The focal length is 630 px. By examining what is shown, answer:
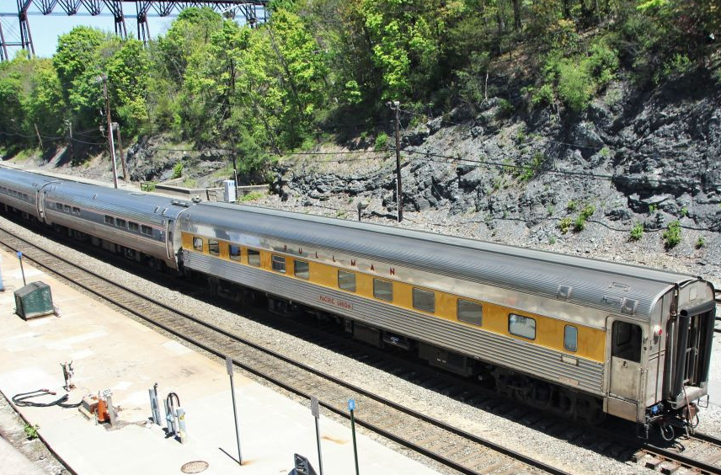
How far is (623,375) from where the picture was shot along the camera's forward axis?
11.5 m

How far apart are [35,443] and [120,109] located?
2429 inches

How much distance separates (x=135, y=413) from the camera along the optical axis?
46.6ft

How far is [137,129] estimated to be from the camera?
229 ft

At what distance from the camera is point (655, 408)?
38.2ft

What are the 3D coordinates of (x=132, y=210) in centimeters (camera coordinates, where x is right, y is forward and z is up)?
(-984, 2712, 115)

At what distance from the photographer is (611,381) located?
11.7 m

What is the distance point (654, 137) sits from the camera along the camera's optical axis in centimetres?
2856

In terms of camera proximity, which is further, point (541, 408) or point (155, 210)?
point (155, 210)

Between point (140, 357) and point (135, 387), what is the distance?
2.13 m

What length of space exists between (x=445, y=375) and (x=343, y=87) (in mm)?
34195

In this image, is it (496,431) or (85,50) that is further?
(85,50)

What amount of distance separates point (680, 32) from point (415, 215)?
15.1 m

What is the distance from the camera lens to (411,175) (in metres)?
36.3

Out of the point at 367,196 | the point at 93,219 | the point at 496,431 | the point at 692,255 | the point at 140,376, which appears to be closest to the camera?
the point at 496,431

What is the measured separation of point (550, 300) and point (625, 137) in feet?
65.8

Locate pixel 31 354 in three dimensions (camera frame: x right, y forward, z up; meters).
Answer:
(-9.59, 18.17, -3.40)

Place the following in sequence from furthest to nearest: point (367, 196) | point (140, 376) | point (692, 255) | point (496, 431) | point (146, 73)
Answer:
point (146, 73) > point (367, 196) > point (692, 255) > point (140, 376) > point (496, 431)

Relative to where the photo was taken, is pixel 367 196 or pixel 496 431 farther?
pixel 367 196

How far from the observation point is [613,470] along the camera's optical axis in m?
11.4

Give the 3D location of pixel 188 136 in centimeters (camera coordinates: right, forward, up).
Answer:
(-1679, 6146, 980)

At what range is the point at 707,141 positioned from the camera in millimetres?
26937

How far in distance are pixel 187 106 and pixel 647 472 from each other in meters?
57.6
